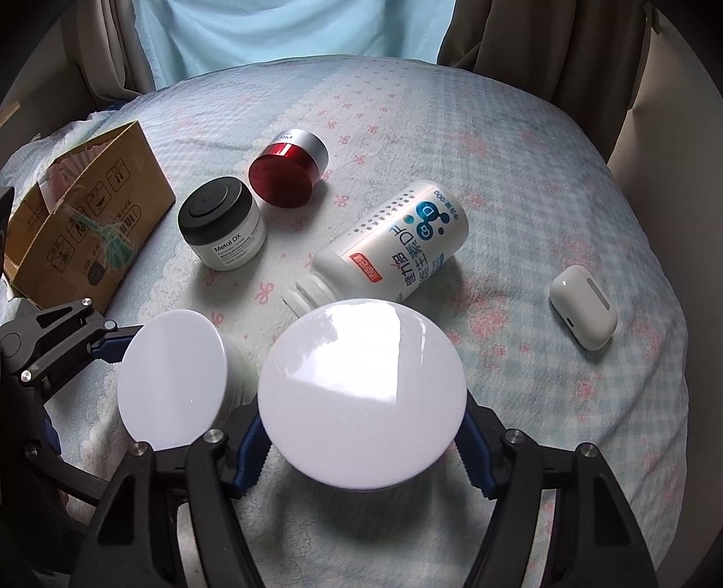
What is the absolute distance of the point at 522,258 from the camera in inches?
6.80

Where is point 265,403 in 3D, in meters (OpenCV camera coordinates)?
(-0.030, 0.029, 0.079)

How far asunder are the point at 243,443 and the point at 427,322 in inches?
2.82

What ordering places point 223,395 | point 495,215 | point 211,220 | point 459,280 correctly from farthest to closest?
point 495,215
point 459,280
point 211,220
point 223,395

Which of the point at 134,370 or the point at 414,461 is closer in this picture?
the point at 414,461

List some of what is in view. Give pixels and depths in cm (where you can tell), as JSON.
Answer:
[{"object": "bedspread", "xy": [452, 136], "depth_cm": 24.8}, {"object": "black-lidded jar", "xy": [222, 224], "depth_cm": 14.3}, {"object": "white earbud case", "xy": [583, 308], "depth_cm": 13.6}, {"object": "open cardboard box", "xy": [86, 222]}, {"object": "white pill bottle", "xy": [393, 247], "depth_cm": 12.8}, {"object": "green label", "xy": [116, 250]}]

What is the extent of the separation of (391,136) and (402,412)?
269mm

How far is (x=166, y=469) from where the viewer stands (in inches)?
2.27

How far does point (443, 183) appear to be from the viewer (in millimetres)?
209

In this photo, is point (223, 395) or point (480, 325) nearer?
point (223, 395)

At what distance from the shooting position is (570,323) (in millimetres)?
143

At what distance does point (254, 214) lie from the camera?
16.2 cm

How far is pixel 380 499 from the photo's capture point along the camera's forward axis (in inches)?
4.27

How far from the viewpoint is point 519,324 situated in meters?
0.152

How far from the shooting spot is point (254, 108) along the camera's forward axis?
0.299 metres

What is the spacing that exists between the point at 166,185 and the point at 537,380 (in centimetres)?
33.7

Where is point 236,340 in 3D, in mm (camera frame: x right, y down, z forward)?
(-75, 19, 154)

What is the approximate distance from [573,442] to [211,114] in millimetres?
564
